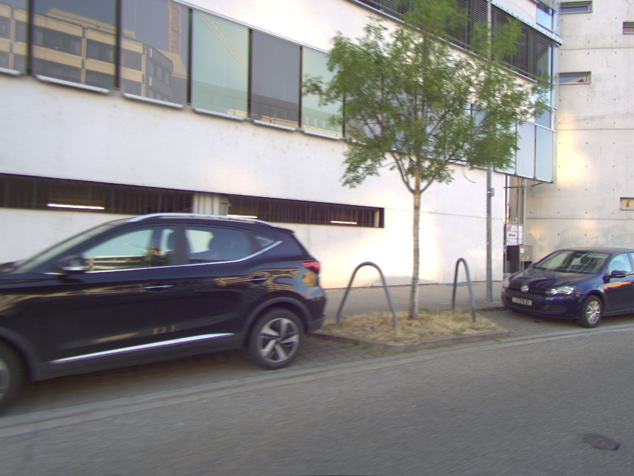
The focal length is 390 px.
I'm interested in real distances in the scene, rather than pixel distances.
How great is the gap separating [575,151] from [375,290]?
14040 mm

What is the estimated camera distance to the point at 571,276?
712 centimetres

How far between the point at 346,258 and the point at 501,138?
20.3ft

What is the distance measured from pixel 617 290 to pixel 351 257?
629cm

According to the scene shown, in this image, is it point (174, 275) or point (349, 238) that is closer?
point (174, 275)

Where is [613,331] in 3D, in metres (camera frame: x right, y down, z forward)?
(5.14, 1.55, 6.45)

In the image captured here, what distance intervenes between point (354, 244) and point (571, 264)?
552 cm

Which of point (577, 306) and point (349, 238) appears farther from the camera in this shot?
point (349, 238)

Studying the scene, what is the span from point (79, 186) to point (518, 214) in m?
17.3

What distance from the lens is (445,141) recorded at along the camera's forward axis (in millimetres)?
5627

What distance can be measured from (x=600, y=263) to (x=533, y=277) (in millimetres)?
1378

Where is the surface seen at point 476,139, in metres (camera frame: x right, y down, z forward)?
(2.34, -1.39, 5.59)

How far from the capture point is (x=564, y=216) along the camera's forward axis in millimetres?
17543

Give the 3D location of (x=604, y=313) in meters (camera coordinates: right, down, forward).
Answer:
(6.16, 1.54, 7.96)

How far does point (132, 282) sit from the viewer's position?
11.8 feet

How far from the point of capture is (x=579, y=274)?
23.4 ft

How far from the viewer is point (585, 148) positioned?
17406 millimetres

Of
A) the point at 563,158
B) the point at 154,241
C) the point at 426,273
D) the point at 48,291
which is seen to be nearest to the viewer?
the point at 48,291

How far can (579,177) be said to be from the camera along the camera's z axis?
1744 centimetres

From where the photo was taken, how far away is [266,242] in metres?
4.67

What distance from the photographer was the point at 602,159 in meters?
17.3

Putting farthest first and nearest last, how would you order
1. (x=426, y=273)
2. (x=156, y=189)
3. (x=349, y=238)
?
(x=426, y=273) → (x=349, y=238) → (x=156, y=189)

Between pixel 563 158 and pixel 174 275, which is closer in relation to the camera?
pixel 174 275
